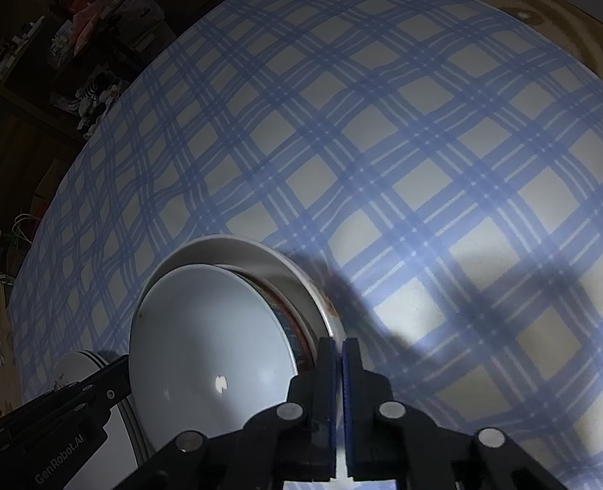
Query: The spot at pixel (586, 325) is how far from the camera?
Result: 11.1 cm.
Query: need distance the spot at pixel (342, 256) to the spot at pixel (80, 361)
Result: 26.5 cm.
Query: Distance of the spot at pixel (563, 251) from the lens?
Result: 12.6 cm.
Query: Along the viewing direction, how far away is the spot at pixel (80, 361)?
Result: 23.9 cm.
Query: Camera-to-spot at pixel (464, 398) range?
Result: 13.1 cm.
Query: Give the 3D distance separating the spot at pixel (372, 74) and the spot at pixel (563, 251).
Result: 17.4 cm.
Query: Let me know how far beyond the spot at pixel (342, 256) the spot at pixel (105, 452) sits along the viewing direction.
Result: 5.9 cm.
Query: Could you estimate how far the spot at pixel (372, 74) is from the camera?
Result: 20.9 cm.
